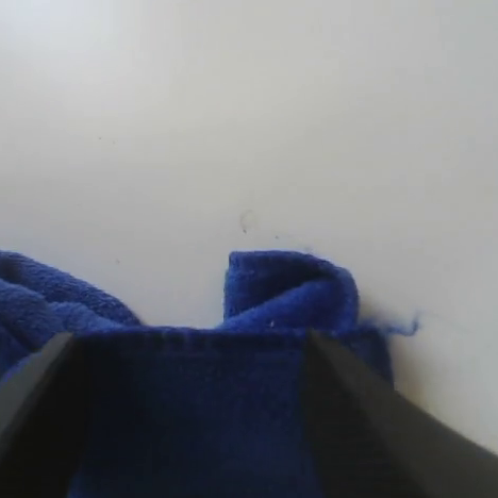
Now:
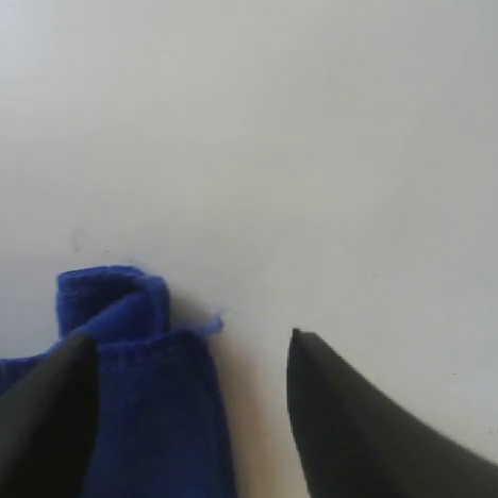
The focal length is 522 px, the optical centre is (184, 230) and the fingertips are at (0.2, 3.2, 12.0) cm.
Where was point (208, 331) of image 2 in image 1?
[394, 332]
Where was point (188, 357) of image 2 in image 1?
[372, 355]
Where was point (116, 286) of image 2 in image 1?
[299, 272]
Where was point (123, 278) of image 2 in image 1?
[308, 264]
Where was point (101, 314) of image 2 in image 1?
[279, 297]
